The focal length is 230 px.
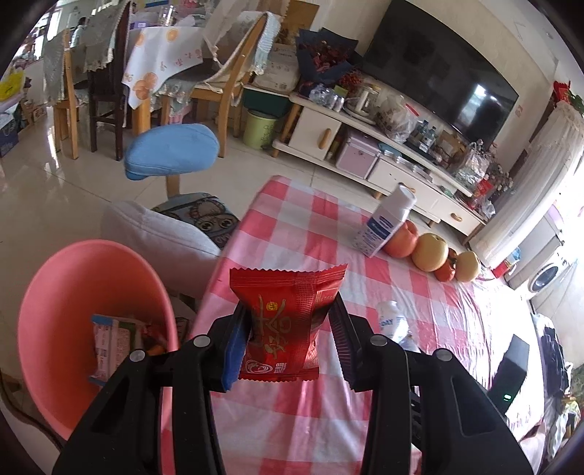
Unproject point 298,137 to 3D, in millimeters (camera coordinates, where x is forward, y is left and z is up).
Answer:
(1285, -33, 640)

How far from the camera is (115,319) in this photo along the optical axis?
0.233 meters

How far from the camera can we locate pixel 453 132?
122.9 cm

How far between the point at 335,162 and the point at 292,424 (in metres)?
1.397

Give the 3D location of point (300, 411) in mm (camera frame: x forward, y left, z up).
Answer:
(190, -7, -182)

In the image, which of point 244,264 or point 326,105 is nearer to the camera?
point 244,264

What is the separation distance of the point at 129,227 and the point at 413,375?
0.355 m

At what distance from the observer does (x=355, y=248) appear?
39.3cm

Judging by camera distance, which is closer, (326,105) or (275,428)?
(275,428)

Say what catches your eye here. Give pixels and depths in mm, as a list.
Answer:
- red foil snack packet (287, 322): 99 mm

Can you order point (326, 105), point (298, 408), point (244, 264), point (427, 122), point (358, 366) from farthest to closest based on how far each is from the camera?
point (427, 122) → point (326, 105) → point (244, 264) → point (298, 408) → point (358, 366)

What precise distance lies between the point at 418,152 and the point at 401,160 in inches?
5.13

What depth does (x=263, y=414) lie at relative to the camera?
0.178m

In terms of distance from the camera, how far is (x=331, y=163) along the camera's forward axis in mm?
1362

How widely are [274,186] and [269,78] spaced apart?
3.800ft

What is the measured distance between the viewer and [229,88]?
0.932m

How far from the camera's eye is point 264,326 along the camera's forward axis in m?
0.098

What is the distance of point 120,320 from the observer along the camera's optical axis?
9.37 inches
